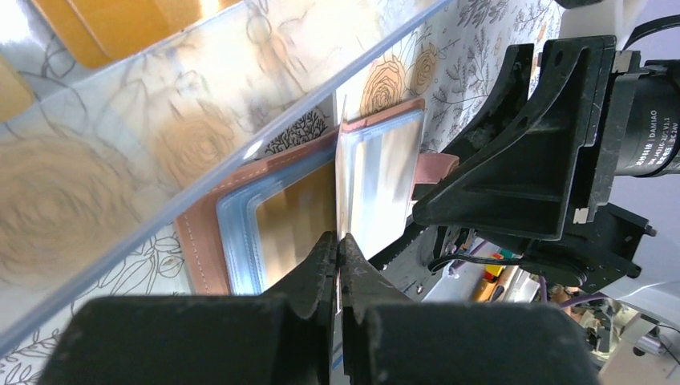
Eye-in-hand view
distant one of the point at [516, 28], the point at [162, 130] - The point at [516, 28]
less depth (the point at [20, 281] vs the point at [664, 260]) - The point at [20, 281]
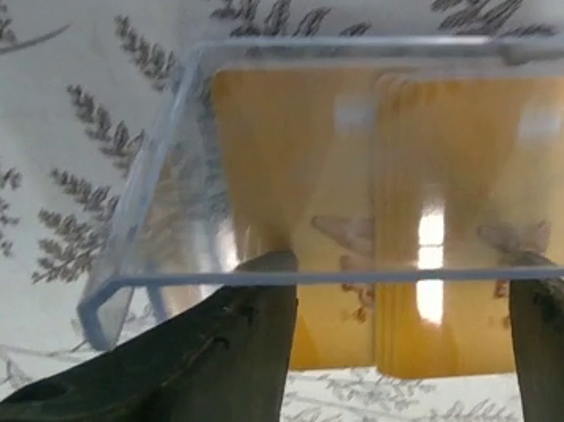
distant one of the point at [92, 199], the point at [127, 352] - The point at [92, 199]
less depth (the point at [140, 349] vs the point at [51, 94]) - The point at [140, 349]
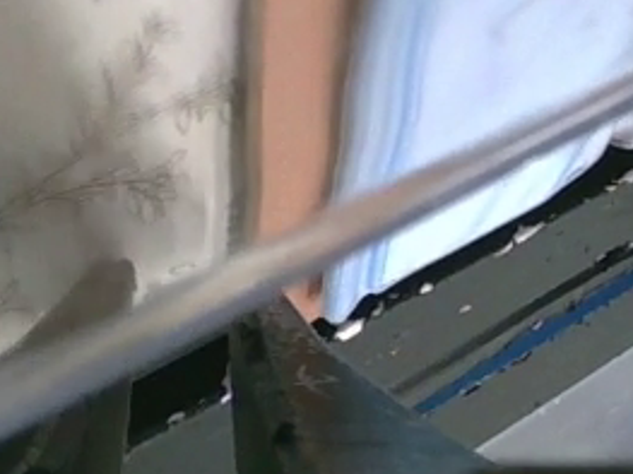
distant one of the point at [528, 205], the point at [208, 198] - The point at [528, 205]
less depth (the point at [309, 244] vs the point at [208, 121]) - The point at [208, 121]
